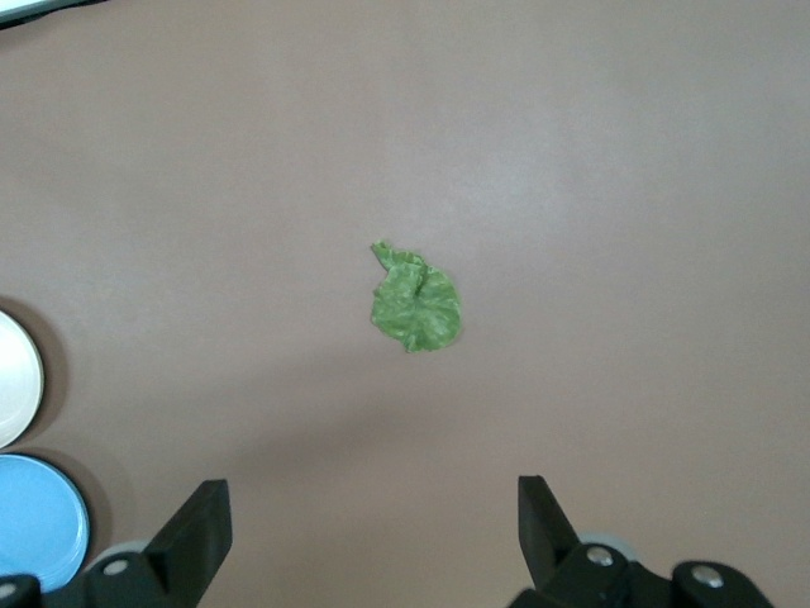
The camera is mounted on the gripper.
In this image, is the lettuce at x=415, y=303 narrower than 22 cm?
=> yes
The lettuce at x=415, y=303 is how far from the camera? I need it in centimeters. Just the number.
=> 59
